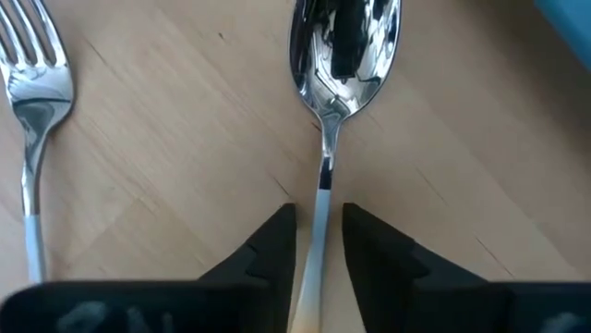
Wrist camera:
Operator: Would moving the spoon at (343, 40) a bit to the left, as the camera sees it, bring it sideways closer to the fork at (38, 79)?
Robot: yes
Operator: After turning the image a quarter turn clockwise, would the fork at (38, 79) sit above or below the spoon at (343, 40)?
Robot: above
